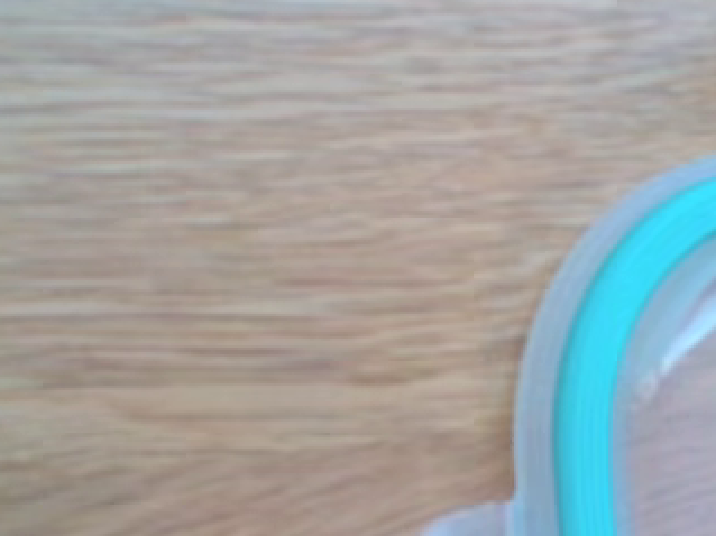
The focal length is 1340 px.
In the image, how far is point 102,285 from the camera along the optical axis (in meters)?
0.146

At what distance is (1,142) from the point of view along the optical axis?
145mm

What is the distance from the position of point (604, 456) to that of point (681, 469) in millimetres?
14

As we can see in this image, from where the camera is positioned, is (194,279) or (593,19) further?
(593,19)

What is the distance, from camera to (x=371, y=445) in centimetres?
15.4

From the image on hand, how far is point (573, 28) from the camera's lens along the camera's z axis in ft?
0.553

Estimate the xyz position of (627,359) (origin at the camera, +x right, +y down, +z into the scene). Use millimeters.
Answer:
(34, 11, 165)

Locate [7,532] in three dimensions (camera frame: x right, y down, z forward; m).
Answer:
(-0.035, 0.027, 0.140)

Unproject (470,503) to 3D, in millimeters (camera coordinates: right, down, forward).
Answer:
(13, 28, 157)

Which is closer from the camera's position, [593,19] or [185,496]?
[185,496]

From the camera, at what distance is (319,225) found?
15.5 centimetres

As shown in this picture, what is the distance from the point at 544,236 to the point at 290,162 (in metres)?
0.033

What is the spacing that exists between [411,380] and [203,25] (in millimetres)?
46

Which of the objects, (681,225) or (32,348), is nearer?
(32,348)

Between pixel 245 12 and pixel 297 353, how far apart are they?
0.127 ft

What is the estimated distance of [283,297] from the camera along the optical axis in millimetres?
152

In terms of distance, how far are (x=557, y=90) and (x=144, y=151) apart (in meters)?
0.052

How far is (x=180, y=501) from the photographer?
14.6 centimetres

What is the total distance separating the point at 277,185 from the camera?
15.4cm

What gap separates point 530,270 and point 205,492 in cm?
4.7

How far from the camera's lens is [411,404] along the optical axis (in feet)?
0.511
